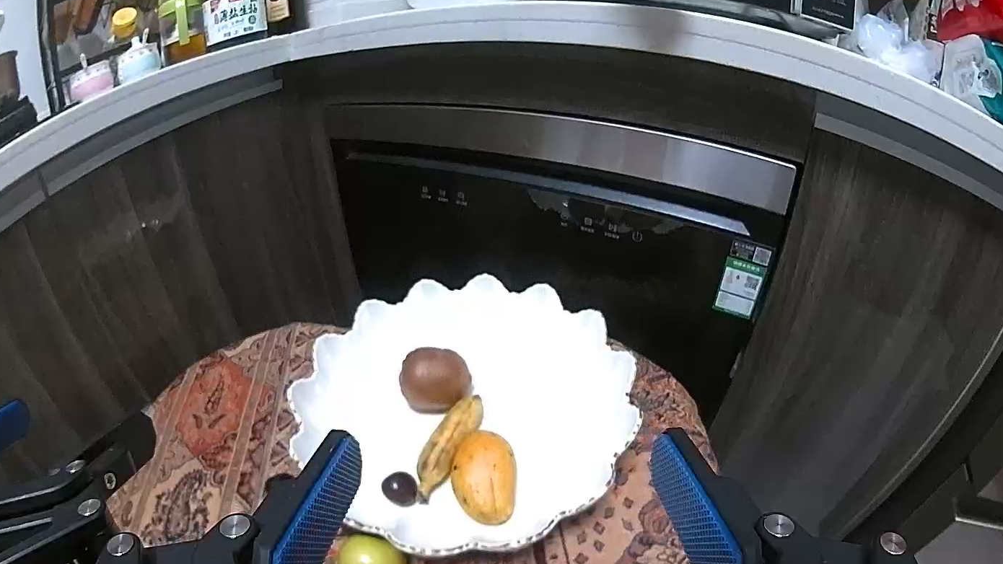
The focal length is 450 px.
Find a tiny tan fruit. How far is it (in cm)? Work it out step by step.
Pixel: (484, 459)
Edges: (451, 477), (515, 477)
Span in pixels = 515 − 451 = 64 px
True span ≈ 4.8 cm
Depth = focal length × true span / span in pixels = 450 × 4.8 / 64 = 33.8 cm
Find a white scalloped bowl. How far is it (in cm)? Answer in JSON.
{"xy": [553, 387], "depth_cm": 40.9}
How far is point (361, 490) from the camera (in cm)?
32.2
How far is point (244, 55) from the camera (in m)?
0.426
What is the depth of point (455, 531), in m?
0.302
